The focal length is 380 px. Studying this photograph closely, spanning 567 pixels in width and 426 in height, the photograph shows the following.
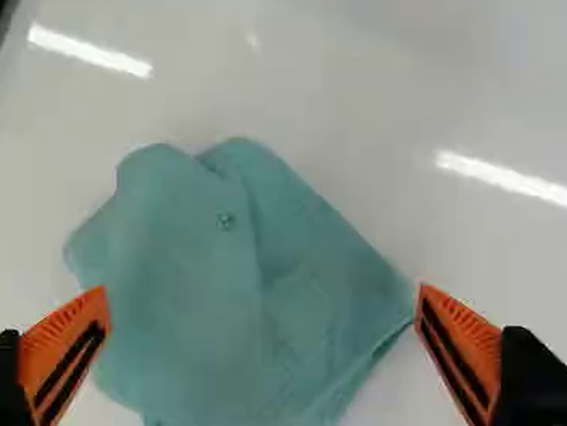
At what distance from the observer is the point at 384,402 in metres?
0.274

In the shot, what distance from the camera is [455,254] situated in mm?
295

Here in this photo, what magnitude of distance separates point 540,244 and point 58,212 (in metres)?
0.360

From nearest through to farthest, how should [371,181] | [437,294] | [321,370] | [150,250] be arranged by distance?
[437,294]
[150,250]
[321,370]
[371,181]

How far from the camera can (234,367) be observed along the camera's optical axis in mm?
237

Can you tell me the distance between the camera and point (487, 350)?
0.133 m

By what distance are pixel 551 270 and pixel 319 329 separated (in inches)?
7.25

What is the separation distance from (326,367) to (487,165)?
0.642 ft

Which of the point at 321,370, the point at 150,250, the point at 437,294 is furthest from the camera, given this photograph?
the point at 321,370

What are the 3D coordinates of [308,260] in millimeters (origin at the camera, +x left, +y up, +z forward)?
(-16, -32, 263)

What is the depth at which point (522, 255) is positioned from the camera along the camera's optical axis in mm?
299

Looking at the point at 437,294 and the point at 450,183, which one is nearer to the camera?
the point at 437,294

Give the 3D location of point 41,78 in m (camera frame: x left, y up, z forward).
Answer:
(0.191, 0.106, 0.289)

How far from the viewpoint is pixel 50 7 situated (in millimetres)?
298

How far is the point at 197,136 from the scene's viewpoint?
0.294m

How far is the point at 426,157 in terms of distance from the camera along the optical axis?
0.999 ft

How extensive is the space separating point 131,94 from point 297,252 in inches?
7.02

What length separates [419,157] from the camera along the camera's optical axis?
304mm

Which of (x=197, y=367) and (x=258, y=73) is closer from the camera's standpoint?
(x=197, y=367)

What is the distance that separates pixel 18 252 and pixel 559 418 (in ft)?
1.008

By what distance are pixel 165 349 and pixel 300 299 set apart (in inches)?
3.58

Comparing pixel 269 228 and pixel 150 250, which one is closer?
pixel 150 250

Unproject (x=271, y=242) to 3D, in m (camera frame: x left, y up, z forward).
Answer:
(0.009, -0.020, 0.261)
